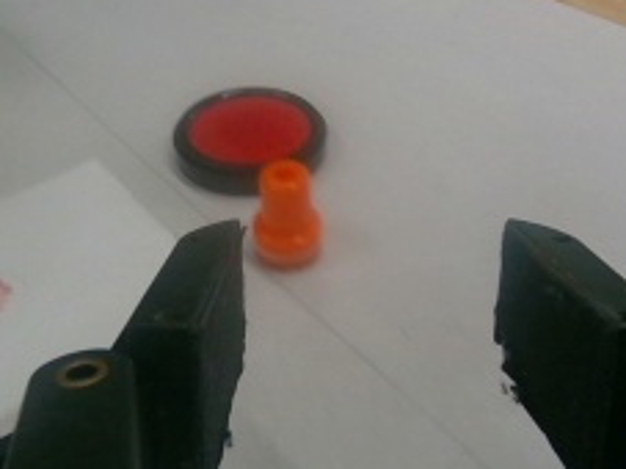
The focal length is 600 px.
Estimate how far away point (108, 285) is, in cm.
22.2
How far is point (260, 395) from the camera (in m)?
0.188
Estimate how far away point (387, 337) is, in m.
0.204
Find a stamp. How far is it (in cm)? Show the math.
Position in the image: (285, 219)
Opposite edges: (286, 158), (286, 268)
Apparent span = 268 - 158 = 110 px
Actual span ~ 4.1 cm
Distance = focal length * actual span / apparent span = 600 * 4.1 / 110 = 22.4 cm
